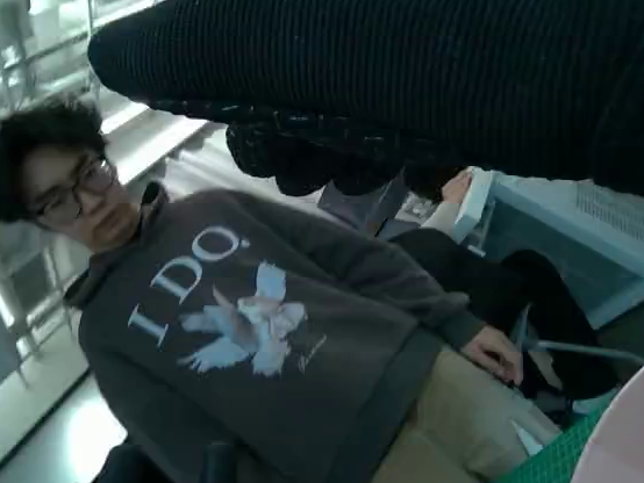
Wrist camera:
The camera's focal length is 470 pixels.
distance camera to pixel (287, 362):
60.6 cm
distance camera to pixel (255, 384):
59.1 cm
distance camera to pixel (484, 477):
62.0 cm
distance camera to pixel (515, 207):
174.5 cm
distance camera to pixel (172, 357):
60.9 cm
